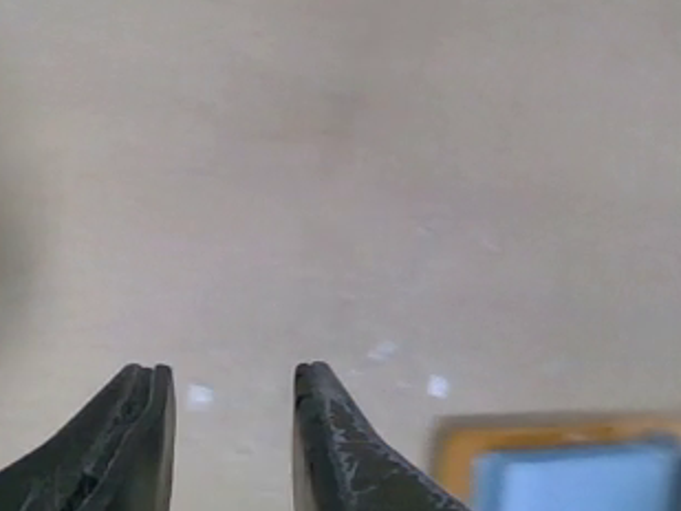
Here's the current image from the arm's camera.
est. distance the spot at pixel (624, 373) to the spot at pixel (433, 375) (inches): 2.5
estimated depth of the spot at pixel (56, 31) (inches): 9.0
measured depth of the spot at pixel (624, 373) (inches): 11.9
